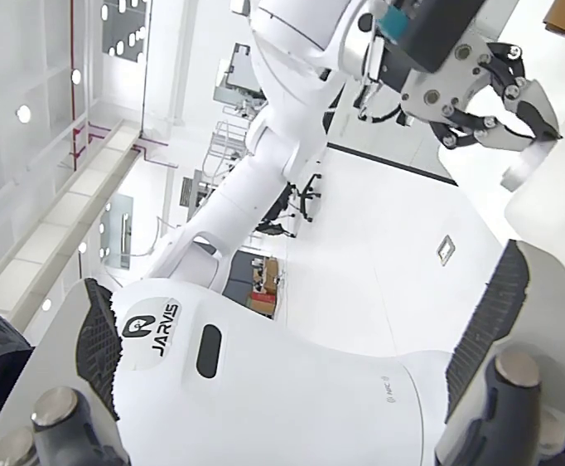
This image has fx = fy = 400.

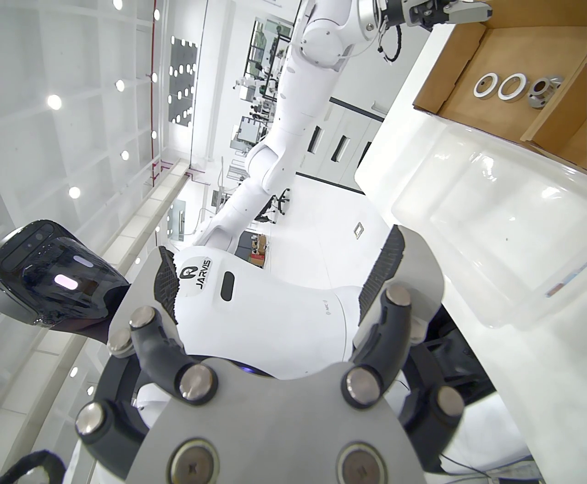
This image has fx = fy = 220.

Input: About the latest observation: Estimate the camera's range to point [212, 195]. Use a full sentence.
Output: The scene depth at point [212, 195] is 5.89 metres.
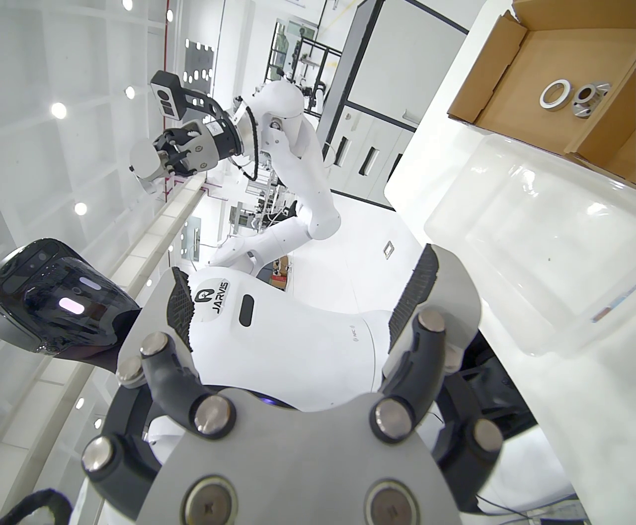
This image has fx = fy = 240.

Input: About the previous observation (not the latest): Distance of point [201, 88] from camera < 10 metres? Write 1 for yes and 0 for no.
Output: 1
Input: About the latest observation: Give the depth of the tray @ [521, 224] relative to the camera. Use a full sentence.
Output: The camera is separated from the tray @ [521, 224] by 0.38 metres.
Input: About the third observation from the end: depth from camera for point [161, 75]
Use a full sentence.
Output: Seen from the camera, point [161, 75] lies at a depth of 5.58 metres.
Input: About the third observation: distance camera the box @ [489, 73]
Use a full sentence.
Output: The z-distance from the camera to the box @ [489, 73] is 0.46 metres.
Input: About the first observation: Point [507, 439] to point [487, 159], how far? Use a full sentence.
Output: The distance separating point [507, 439] and point [487, 159] is roughly 0.76 metres.
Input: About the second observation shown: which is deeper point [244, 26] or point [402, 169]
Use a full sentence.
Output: Of point [244, 26] and point [402, 169], the more distant from the viewpoint is point [244, 26].
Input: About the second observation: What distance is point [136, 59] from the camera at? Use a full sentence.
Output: Point [136, 59] appears at a camera distance of 4.21 metres.
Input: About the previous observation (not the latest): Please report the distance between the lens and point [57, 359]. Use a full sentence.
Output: Point [57, 359] is at a depth of 3.04 metres.
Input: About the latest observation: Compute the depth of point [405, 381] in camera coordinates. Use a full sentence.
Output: Looking through the camera, point [405, 381] is about 0.06 metres away.
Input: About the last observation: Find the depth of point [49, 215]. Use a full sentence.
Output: Point [49, 215] appears at a camera distance of 3.20 metres.
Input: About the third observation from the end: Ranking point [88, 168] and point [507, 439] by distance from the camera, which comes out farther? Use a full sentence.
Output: Seen from the camera, of point [88, 168] and point [507, 439] the further one is point [88, 168].
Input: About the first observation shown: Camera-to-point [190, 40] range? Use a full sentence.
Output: In camera coordinates, point [190, 40] has a depth of 5.29 metres.
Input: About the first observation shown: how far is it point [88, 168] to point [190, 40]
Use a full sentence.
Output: Point [190, 40] lies at a distance from point [88, 168] of about 2.27 metres.
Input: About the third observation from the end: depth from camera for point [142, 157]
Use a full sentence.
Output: The depth of point [142, 157] is 6.09 metres.
